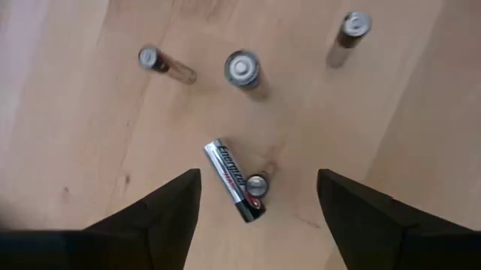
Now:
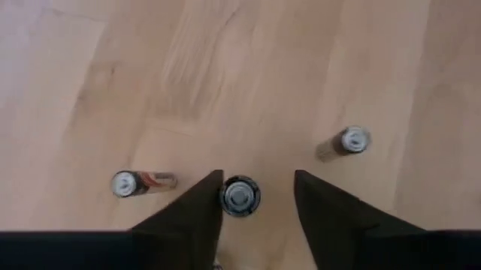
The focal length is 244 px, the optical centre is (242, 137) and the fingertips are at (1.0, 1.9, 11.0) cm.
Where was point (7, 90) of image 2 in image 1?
out of view
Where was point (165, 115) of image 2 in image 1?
[189, 13]
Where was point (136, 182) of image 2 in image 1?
[157, 55]
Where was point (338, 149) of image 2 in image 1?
[343, 40]
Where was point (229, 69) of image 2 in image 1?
out of view
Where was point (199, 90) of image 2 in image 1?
out of view
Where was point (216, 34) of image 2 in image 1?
out of view
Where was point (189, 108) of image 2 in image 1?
[211, 8]
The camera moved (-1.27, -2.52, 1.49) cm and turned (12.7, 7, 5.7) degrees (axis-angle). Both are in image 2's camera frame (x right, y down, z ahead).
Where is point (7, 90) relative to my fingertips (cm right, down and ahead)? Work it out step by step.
In image 1: out of view, so can't triangulate
Depth ≈ 16.1 cm
Right of the camera ≈ -15.7 cm
Down from the camera ≈ -3.2 cm
From the fingertips = (right, down, depth) - fingertips = (-15.7, -3.2, 16.1) - (1.0, 1.9, 11.0) = (-16.7, -5.1, 5.1) cm
Would closing now pinch that exact spot? no
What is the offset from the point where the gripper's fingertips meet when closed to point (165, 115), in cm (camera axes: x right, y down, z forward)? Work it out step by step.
In image 1: (189, 13)
Lens distortion: small
Without the rotation = (189, 13) rotated by (-12.7, -7, -5.7) degrees = (153, 79)
Shift in y = 79 - 115 = -36 px
Pixels from centre = 79 - 137 = -58 px
Depth = (focal length · move down - pixels from centre · move ahead) / shift = (244 · (-2.52) - (-58) · 1.49) / (-36) = (-614.88 - (-86.42)) / (-36) = -528.46 / (-36) = 14.7 cm
Right of the camera = (x - centre x) · depth / focal length = (165 - 242) · 14.7 / 244 = -4.6 cm
Down from the camera = (y - centre y) · depth / focal length = (115 - 137) · 14.7 / 244 = -1.3 cm
From the fingertips = (right, down, depth) - fingertips = (-4.6, -1.3, 14.7) - (1.0, 1.9, 11.0) = (-5.6, -3.2, 3.7) cm
Would closing now pinch that exact spot? no
